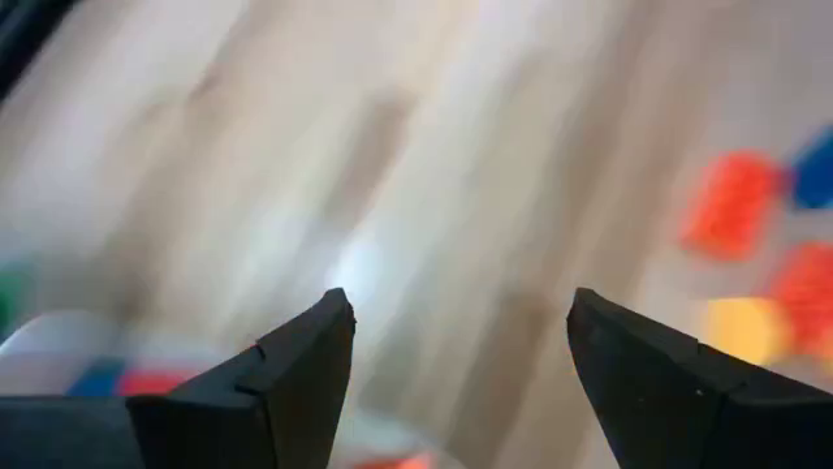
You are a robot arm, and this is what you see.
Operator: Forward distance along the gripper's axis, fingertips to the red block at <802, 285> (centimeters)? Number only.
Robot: 12.8
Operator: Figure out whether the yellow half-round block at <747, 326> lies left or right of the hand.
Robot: right
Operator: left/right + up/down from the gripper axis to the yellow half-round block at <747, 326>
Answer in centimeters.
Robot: right: 17.5 / down: 7.2
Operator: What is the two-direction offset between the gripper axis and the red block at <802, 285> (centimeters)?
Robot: right: 21.7 / down: 5.6
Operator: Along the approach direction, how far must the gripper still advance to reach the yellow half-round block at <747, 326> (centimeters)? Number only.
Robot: 10.9
